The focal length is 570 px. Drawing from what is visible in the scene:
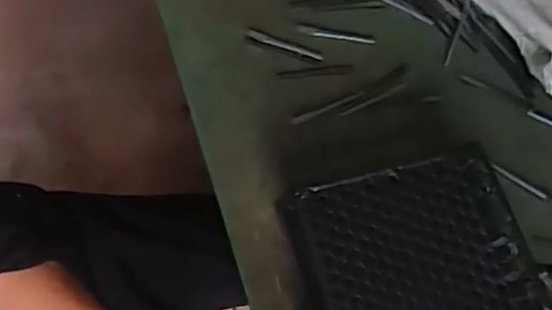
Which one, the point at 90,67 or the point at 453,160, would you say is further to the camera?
the point at 90,67

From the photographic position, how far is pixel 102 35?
3.727ft

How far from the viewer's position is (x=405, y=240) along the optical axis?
1.308ft

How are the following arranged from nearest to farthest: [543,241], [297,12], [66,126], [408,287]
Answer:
[408,287] → [543,241] → [297,12] → [66,126]

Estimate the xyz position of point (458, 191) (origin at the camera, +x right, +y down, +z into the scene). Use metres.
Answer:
(0.124, 0.027, 0.411)

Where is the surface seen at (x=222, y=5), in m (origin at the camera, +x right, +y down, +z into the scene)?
(-0.050, -0.133, 0.526)

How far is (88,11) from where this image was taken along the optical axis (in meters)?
1.175

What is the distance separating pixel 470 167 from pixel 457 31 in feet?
0.551

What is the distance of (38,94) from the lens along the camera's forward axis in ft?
3.624

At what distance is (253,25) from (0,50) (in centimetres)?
82.3

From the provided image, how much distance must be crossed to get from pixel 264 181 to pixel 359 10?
18.4cm

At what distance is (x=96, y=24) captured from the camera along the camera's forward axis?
3.806 feet

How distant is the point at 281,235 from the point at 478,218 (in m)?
0.142

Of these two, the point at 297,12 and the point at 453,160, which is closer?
the point at 453,160

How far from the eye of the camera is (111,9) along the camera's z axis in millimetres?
1181

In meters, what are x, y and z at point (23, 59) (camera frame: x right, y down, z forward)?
(-0.512, -0.193, 1.127)

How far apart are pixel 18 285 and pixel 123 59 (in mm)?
846

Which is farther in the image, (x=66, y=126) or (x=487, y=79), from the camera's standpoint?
(x=66, y=126)

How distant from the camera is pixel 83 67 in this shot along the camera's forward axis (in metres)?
1.101

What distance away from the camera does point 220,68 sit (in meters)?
0.500

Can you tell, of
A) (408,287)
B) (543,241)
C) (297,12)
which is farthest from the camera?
(297,12)

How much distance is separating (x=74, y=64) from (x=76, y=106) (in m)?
0.083

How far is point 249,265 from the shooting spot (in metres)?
0.441
